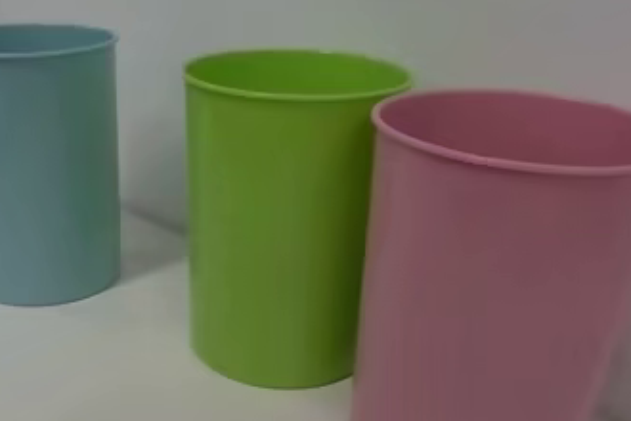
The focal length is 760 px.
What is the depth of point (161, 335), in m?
0.644
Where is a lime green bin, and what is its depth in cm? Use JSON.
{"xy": [280, 171], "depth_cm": 48.6}
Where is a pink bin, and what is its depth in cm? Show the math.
Position in the image: (500, 272)
Endpoints: (364, 294), (625, 313)
Apparent size = sqrt((625 - 364)^2 + (313 - 294)^2) = 262 px
True size ≈ 14.0 cm
Distance from the camera = focal length * true size / apparent size = 760 * 14.0 / 262 = 40.6 cm
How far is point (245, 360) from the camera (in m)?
0.571
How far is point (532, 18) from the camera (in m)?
0.489
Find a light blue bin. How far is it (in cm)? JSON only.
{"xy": [29, 140], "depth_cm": 60.9}
